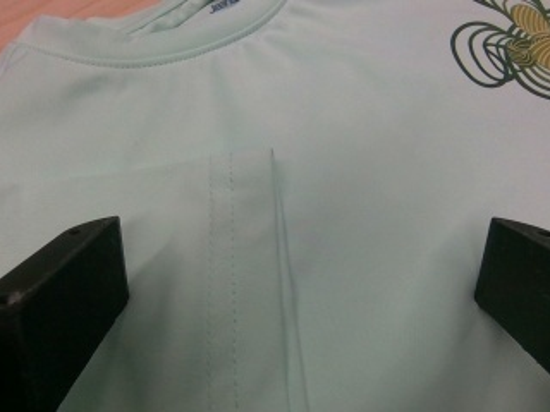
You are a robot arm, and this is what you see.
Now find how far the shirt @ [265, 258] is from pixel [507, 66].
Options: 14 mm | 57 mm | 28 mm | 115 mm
115 mm

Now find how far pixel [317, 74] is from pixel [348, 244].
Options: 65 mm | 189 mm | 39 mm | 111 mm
65 mm

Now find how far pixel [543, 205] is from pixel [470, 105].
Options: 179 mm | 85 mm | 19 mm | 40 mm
40 mm

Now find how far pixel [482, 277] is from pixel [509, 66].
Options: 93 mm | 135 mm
93 mm

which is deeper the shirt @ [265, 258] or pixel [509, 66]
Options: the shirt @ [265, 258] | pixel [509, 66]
pixel [509, 66]

